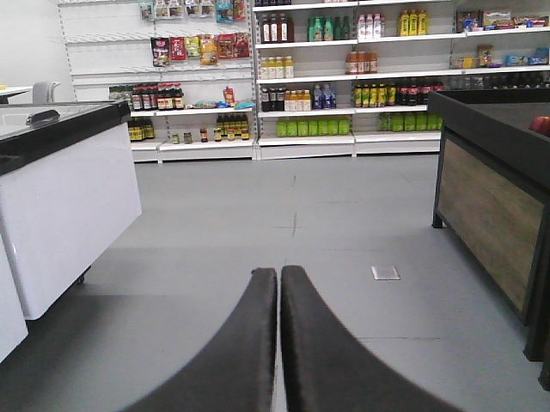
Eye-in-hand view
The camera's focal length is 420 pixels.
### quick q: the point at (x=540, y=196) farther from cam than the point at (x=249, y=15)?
No

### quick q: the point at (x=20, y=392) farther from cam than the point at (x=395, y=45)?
No

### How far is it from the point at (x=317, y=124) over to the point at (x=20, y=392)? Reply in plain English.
Straight-line distance, the point at (x=317, y=124) to the point at (x=20, y=392): 3.21 m.

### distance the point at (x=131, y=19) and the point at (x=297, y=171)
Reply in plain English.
From the point at (x=131, y=19) to the point at (x=297, y=171) it is 2.17 m.

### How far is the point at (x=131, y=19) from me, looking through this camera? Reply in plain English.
The depth of the point at (x=131, y=19) is 4.04 m.

